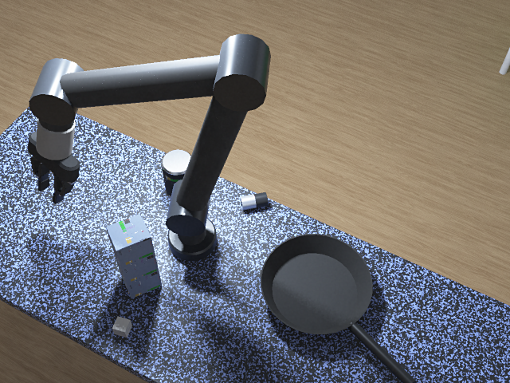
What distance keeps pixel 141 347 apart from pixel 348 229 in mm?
1085

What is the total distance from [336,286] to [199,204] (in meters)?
0.361

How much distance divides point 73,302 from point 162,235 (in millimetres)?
245

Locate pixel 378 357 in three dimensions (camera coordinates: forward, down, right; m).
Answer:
(1.283, 0.328, 0.245)

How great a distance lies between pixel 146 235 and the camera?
126.0cm

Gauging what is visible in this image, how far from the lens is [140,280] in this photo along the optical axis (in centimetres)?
136.5

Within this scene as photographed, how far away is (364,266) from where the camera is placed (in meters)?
1.414

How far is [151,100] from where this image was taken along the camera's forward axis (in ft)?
3.639

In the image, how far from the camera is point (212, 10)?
2911 mm

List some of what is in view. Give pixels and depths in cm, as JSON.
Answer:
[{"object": "battery", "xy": [254, 201], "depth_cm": 152.3}, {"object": "pan", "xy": [322, 290], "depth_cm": 142.0}]

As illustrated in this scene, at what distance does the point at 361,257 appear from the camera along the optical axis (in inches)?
56.01

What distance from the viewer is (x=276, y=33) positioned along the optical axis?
2.832 m

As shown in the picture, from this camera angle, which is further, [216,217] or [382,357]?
[216,217]

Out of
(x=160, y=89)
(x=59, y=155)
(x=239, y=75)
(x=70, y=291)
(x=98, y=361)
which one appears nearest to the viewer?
(x=239, y=75)

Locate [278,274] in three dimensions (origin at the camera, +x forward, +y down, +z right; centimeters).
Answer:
(144.2, 18.3, 5.2)

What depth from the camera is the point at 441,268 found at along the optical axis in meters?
2.170

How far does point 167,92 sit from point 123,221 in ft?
1.044

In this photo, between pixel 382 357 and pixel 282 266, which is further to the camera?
pixel 282 266
